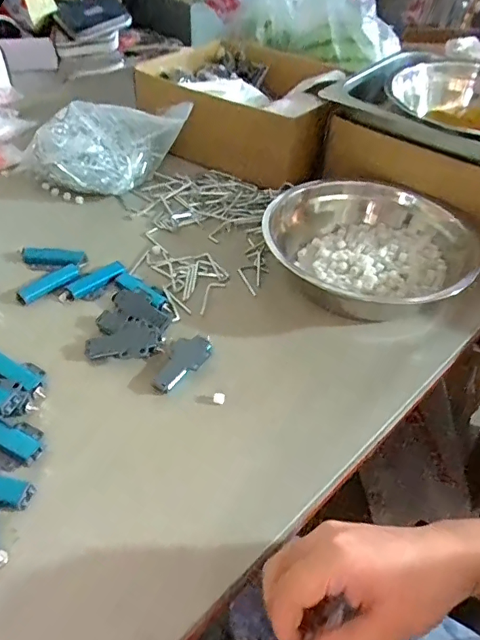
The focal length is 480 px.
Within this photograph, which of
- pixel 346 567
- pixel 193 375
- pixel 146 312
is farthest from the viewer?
pixel 146 312

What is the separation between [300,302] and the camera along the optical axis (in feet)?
1.870

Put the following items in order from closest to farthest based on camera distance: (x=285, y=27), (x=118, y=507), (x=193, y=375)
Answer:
(x=118, y=507), (x=193, y=375), (x=285, y=27)

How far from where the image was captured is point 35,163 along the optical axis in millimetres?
782

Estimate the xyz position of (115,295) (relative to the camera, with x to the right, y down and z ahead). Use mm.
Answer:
(-149, -30, 573)

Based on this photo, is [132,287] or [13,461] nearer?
[13,461]

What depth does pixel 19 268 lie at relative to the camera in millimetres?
616

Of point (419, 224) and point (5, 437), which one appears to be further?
point (419, 224)

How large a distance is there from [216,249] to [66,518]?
0.391m

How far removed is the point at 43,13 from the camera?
1.185 m

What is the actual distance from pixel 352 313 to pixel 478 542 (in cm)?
29.0

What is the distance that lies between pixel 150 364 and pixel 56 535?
0.181 m

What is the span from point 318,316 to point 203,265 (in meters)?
0.166

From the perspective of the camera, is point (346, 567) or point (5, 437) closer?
point (346, 567)

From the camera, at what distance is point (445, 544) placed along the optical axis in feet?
0.981

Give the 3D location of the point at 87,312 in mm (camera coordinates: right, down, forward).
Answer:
(-179, -8, 565)

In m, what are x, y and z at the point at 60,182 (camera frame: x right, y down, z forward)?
(-0.268, -0.206, 0.717)

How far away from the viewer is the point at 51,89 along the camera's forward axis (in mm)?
1089

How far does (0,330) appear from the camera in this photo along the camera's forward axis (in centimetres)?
53.9

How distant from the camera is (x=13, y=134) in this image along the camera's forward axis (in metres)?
0.875

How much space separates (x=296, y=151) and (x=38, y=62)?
81.9 centimetres

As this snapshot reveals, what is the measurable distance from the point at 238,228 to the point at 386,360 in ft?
0.942

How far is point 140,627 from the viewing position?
1.171ft
